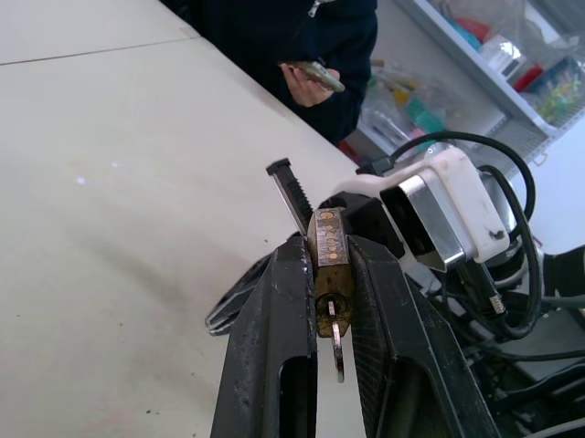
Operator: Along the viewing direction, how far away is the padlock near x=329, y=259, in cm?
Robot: 9.0 centimeters
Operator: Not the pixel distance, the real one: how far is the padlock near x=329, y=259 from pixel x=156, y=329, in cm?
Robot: 13.9 centimeters
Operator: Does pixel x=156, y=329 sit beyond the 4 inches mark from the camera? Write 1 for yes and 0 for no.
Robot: 1
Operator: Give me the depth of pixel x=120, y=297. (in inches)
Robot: 7.5 inches
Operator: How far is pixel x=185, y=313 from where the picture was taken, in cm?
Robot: 21.1 centimeters
